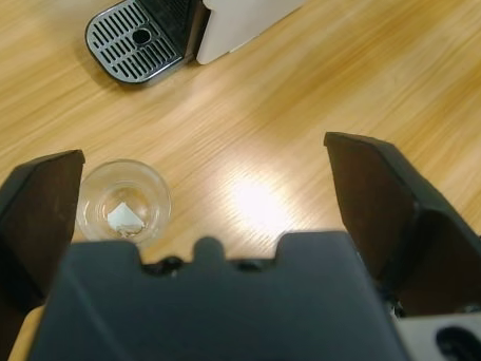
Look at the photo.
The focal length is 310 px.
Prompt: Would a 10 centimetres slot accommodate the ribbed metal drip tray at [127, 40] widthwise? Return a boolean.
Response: True

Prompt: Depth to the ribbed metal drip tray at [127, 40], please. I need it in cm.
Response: 31.7

